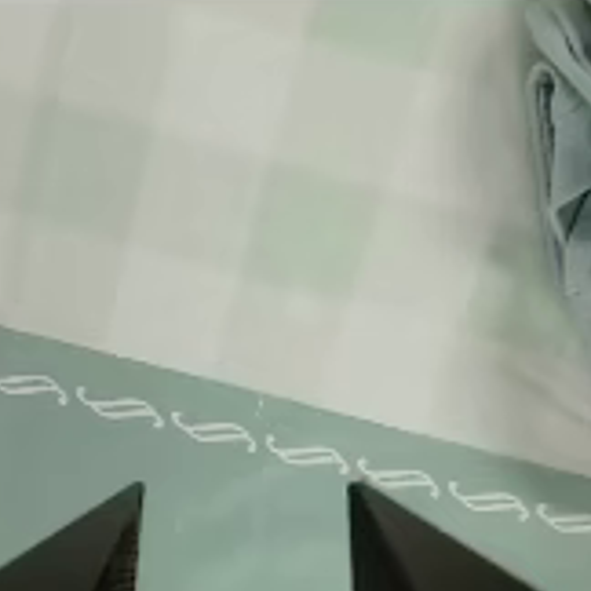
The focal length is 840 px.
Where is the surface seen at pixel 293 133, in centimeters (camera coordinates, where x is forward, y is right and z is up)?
(29.6, -0.1, 5.6)

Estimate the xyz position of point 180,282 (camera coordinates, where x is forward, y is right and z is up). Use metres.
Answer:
(0.304, -0.042, 0.005)

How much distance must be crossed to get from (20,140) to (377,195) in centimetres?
12.7

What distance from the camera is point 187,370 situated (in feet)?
1.019

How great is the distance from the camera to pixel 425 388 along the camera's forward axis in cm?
31.9

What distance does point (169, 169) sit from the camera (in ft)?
0.967

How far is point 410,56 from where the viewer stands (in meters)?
0.293

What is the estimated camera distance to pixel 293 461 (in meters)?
0.320

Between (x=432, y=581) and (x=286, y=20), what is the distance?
20.6 centimetres

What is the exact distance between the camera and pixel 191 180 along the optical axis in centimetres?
29.6

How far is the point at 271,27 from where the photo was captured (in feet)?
0.944

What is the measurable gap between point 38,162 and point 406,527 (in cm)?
19.2

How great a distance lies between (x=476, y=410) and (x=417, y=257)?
2.54 inches

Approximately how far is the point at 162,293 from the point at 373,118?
9.7 centimetres

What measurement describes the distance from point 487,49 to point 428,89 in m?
0.023

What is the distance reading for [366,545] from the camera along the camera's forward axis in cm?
17.5

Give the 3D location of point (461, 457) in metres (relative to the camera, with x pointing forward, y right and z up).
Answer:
(0.327, 0.064, -0.063)

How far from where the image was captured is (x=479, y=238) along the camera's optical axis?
309 mm
